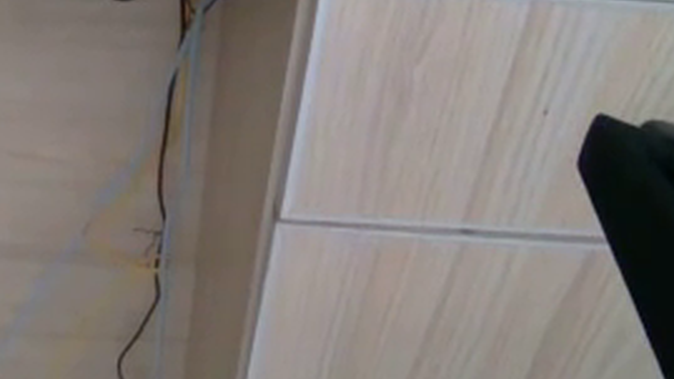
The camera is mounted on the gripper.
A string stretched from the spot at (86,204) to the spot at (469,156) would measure 64.7 centimeters.
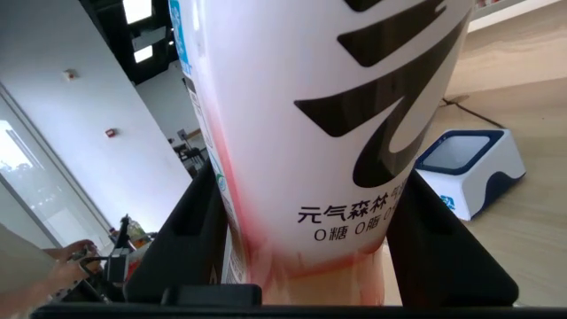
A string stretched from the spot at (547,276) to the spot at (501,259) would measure 4.2 centimeters.
